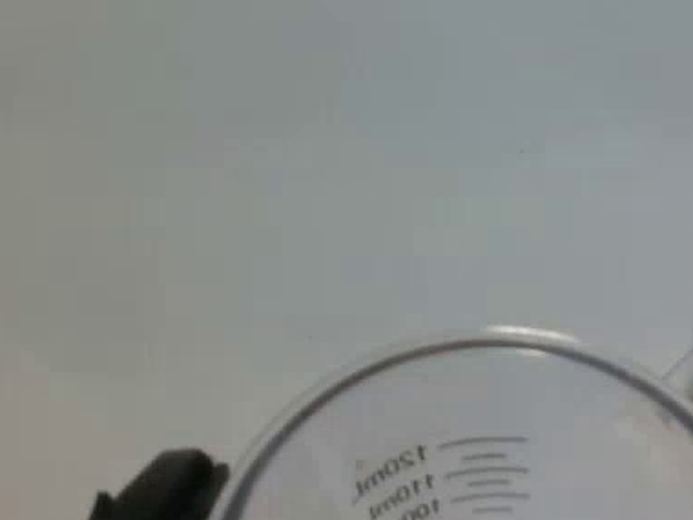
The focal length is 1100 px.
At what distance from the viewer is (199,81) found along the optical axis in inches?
37.51

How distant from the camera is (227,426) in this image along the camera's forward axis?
3.129ft

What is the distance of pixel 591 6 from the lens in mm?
906

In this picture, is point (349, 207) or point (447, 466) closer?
point (447, 466)

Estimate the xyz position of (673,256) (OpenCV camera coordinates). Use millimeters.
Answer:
(267, -3, 886)

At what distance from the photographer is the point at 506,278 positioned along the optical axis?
0.914m

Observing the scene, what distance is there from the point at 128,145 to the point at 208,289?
0.458ft

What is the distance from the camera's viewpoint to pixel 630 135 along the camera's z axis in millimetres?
897

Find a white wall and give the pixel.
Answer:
[210, 55]

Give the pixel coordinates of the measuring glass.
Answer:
(575, 493)

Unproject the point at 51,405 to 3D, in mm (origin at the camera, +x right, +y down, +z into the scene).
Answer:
(-249, 125, 971)

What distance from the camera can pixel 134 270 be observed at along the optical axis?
960mm

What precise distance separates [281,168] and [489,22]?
21.3 centimetres

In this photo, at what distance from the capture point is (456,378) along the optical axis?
0.114 m

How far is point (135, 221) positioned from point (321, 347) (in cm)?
19.0

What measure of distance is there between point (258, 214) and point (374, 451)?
0.837m

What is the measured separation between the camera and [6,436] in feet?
3.202

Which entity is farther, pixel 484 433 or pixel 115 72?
pixel 115 72
